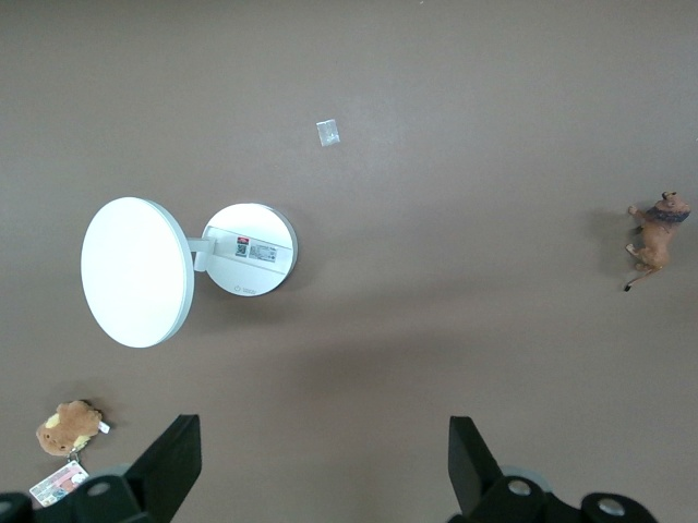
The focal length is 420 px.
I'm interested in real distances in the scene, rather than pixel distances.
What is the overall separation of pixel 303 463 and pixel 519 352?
34.3 cm

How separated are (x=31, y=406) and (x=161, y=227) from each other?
49.1 centimetres

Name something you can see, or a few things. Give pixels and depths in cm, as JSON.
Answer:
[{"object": "tag", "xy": [62, 483], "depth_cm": 61.3}, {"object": "disc", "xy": [249, 248], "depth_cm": 53.4}]

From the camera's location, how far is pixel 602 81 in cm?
52.2

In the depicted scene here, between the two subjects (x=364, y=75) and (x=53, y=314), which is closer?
(x=364, y=75)

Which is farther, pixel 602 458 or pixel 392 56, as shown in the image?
pixel 602 458

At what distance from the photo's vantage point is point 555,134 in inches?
20.98

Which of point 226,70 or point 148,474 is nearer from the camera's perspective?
point 148,474

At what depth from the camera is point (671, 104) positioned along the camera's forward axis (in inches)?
20.64

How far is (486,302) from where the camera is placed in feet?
1.855

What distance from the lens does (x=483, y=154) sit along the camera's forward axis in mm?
538

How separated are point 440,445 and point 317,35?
571 mm

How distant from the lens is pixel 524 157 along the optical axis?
538 mm

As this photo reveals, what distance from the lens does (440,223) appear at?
0.552 meters

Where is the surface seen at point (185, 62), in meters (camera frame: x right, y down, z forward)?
(-0.210, -0.257, 0.530)

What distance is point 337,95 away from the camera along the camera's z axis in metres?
0.532

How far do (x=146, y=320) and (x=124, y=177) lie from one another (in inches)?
12.24

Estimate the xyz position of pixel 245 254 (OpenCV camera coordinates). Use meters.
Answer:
(-0.135, -0.015, 0.536)
